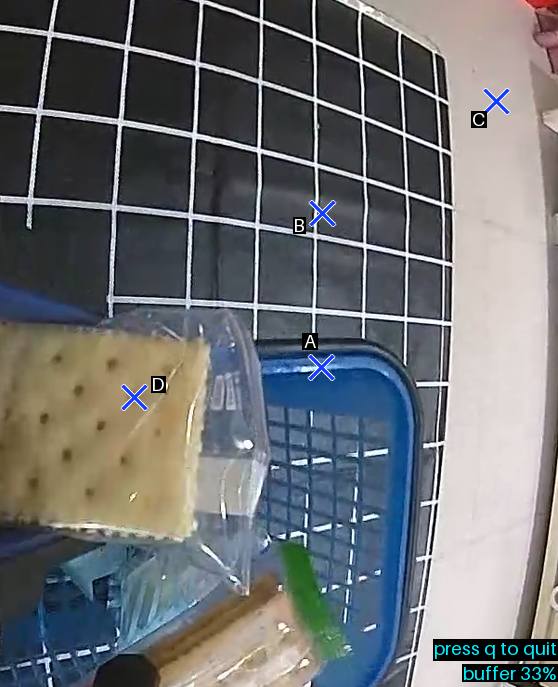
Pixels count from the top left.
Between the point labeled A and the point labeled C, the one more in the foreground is the point labeled A.
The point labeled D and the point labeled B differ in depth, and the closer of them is the point labeled D.
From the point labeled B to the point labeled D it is 0.302m.
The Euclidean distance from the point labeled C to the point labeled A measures 1.406m.
